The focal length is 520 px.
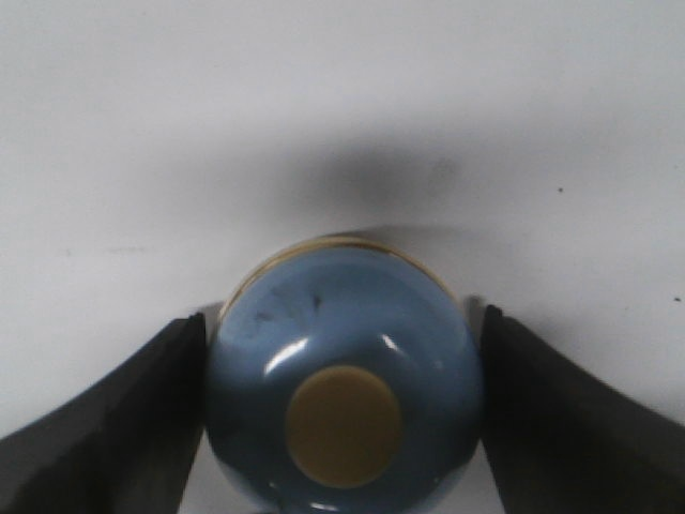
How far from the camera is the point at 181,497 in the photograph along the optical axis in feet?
0.339

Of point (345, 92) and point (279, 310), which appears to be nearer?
point (279, 310)

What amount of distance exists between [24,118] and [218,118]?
0.162 feet

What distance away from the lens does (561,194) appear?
5.36 inches

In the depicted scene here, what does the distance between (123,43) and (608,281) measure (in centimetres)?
13.9

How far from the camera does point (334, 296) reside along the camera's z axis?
99 mm

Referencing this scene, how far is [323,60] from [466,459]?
99 mm

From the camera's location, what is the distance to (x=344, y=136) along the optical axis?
13.6 centimetres

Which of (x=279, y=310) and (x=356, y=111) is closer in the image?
(x=279, y=310)

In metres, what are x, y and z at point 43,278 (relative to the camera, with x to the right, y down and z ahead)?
(-0.076, 0.012, 0.134)

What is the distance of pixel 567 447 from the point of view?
8.1 centimetres

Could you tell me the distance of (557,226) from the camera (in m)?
0.136

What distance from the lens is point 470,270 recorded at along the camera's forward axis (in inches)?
5.33

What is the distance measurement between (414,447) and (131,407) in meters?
0.049

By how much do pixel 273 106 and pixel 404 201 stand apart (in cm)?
4.2

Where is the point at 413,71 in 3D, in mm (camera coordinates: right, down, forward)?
(18, -42, 137)

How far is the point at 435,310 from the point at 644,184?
7.4 cm

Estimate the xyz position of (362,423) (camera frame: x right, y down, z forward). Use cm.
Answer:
(0.3, 3.2, 9.0)

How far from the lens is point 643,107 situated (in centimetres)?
13.7

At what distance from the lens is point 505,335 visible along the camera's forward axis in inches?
4.07
